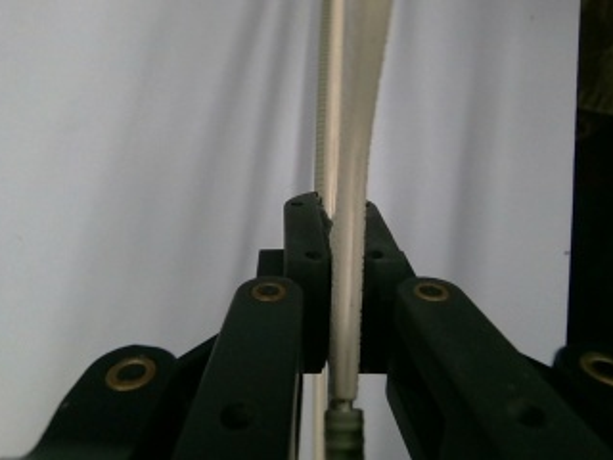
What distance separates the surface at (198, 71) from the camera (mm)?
197mm
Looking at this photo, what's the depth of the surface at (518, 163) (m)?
0.189m
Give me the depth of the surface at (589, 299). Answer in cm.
20.5cm
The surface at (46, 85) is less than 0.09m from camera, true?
no
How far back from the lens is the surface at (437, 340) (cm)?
6.5cm
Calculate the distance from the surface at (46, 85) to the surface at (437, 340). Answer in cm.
20.9cm
